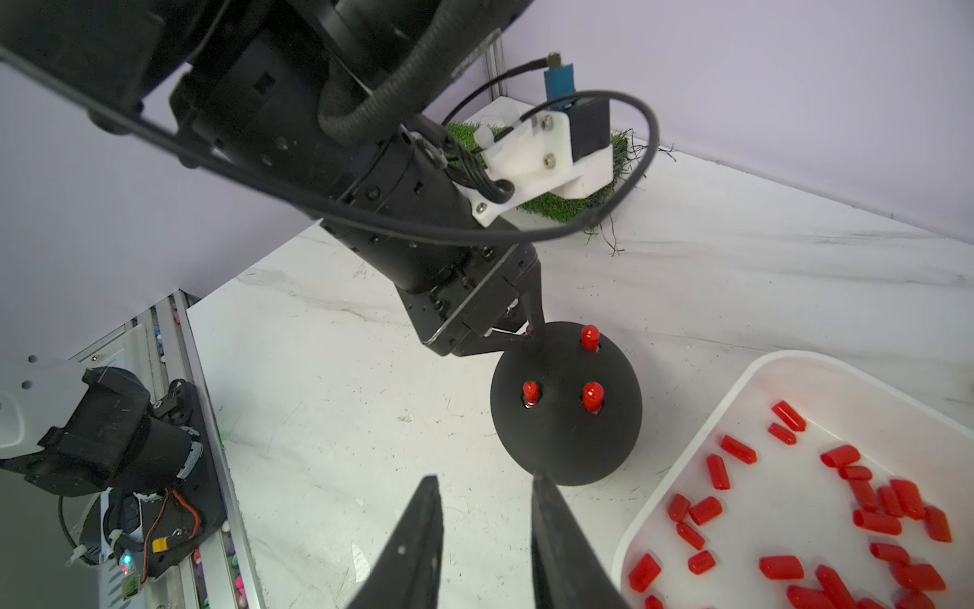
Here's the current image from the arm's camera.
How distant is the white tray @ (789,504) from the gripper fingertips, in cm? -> 30.1
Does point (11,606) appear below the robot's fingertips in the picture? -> yes
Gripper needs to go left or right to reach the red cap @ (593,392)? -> right
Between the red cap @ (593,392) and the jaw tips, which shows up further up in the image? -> the red cap @ (593,392)
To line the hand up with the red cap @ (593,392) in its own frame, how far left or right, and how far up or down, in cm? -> right 6.9 and down 5.6
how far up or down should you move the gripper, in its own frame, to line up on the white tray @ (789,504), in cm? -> down 15.9
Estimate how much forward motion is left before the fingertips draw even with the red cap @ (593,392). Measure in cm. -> 10.4
